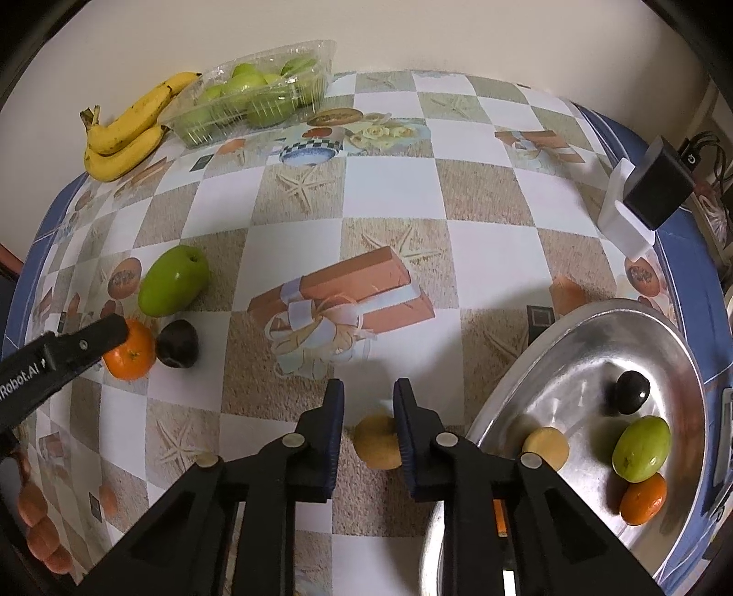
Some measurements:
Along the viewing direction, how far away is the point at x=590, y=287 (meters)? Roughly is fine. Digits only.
0.14
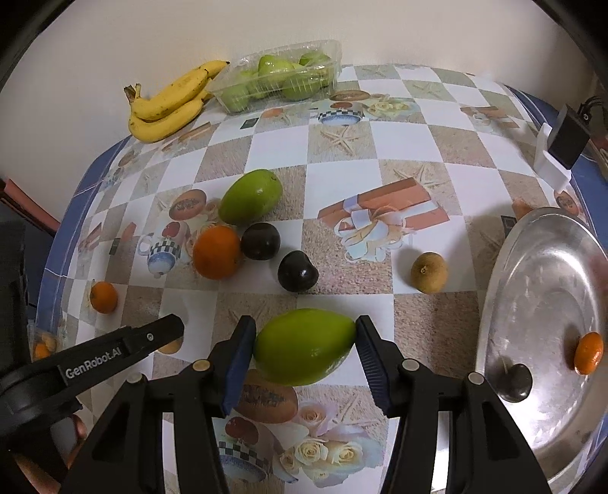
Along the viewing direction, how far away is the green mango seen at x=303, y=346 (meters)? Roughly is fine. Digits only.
0.10
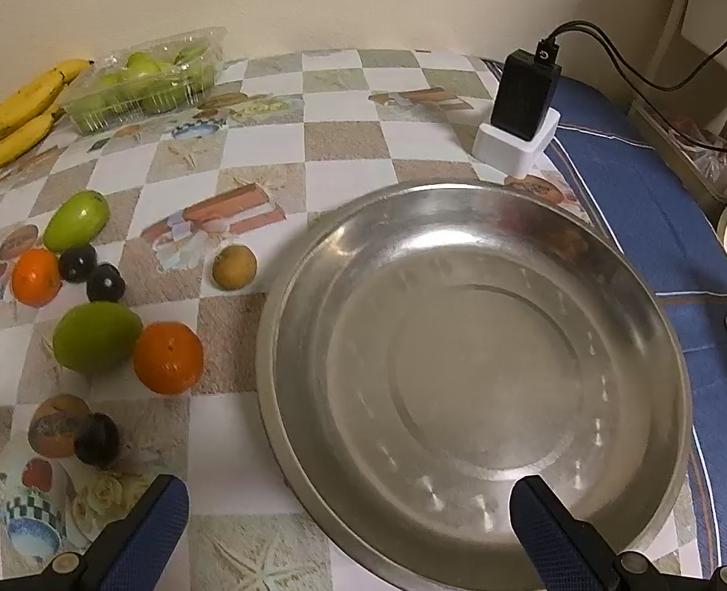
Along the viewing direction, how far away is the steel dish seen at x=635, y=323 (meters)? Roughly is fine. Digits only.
0.21
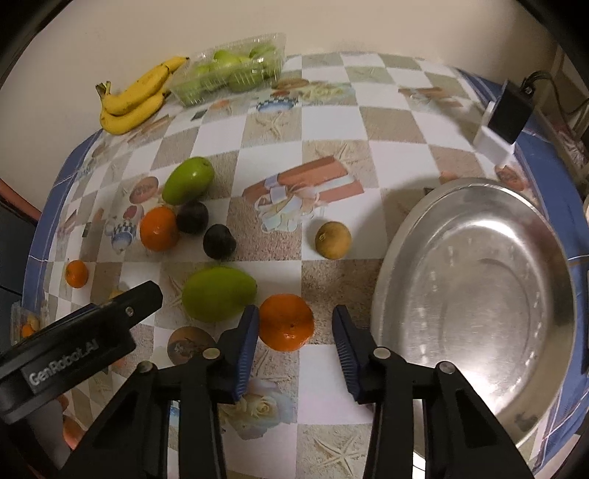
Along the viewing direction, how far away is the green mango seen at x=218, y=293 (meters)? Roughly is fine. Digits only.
0.14
